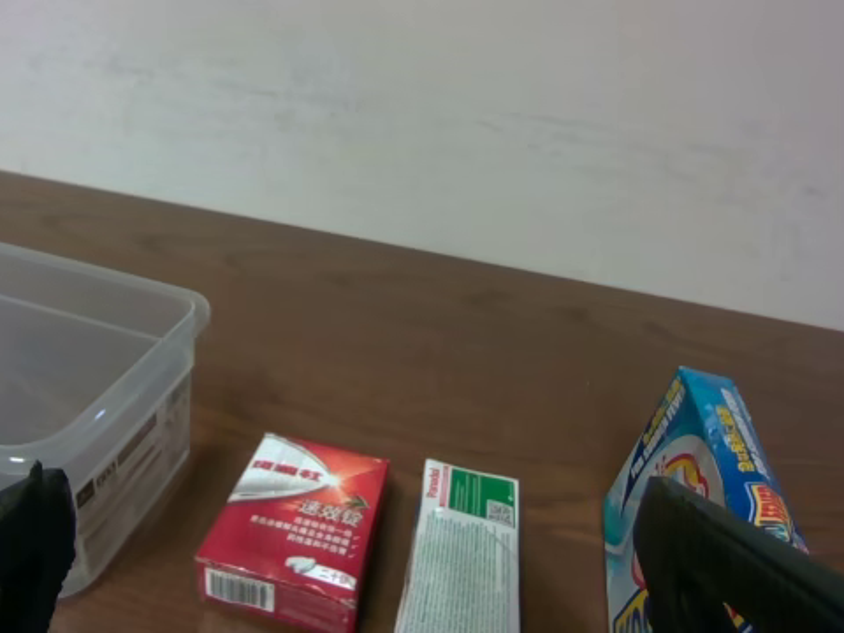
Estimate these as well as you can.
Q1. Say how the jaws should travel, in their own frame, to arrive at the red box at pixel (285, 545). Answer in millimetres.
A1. 30 left / 123 down / 112 forward

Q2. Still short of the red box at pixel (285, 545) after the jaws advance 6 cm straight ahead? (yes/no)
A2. Yes.

